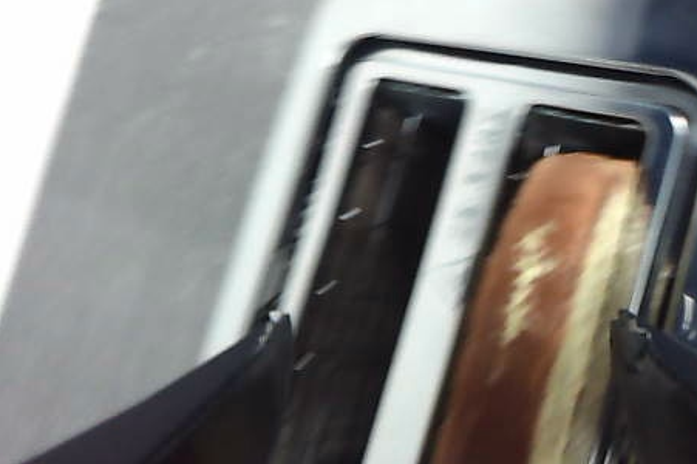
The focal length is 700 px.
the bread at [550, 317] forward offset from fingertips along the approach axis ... 2.2 centimeters.
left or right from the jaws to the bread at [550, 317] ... Right.
